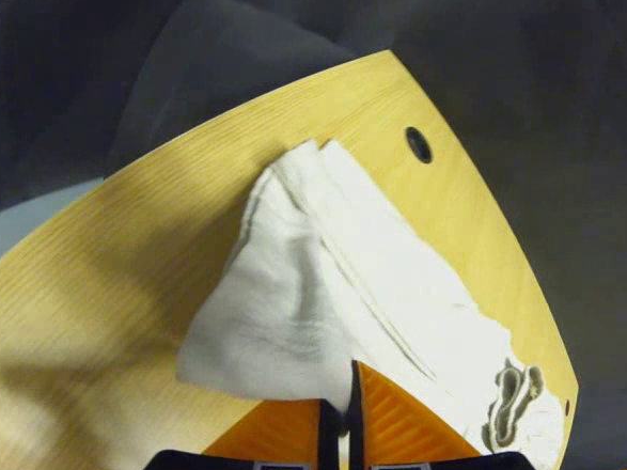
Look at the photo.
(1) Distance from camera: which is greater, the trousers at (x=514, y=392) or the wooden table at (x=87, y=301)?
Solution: The trousers.
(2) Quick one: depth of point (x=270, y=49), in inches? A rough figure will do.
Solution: Around 18 in.
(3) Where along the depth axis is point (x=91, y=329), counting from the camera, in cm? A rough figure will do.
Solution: Around 14 cm.
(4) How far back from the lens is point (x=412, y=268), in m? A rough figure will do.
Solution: Around 0.33 m.
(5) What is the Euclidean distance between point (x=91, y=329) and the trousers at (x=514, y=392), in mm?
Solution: Around 473 mm.
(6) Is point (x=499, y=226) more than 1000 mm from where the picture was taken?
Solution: No.
